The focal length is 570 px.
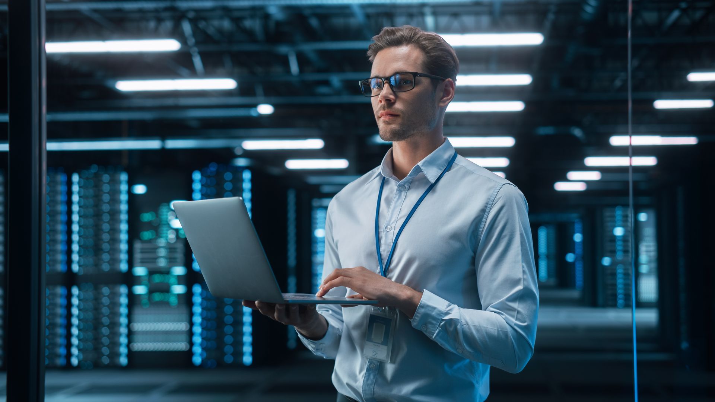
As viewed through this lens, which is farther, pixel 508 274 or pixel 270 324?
pixel 270 324

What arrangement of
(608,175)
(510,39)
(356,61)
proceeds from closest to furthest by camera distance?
(510,39) → (608,175) → (356,61)

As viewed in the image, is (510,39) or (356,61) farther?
(356,61)

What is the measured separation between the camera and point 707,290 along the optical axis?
5059mm

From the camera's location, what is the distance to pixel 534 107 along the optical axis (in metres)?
5.89

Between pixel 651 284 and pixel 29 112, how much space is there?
5132 mm

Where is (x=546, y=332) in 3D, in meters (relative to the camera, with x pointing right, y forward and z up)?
(1.98, 5.93, -1.38)

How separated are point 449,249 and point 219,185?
5404 millimetres

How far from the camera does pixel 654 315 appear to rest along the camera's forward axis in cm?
523

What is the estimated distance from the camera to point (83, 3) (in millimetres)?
5652

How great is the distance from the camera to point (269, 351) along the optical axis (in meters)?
6.34

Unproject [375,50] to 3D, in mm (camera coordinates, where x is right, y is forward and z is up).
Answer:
(39, 1232, 329)

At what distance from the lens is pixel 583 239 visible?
18.5ft

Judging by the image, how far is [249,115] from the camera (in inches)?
251

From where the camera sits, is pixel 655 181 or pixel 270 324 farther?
pixel 270 324

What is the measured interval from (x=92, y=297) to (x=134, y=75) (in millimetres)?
2461

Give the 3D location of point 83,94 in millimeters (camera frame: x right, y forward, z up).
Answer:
(-3078, 6371, 1196)

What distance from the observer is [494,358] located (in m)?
1.06

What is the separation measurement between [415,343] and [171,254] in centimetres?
547

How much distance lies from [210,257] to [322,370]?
5293mm

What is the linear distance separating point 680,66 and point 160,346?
20.0 ft

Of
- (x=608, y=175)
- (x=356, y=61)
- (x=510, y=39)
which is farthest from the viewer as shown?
(x=356, y=61)

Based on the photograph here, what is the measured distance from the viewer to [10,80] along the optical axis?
6.81ft
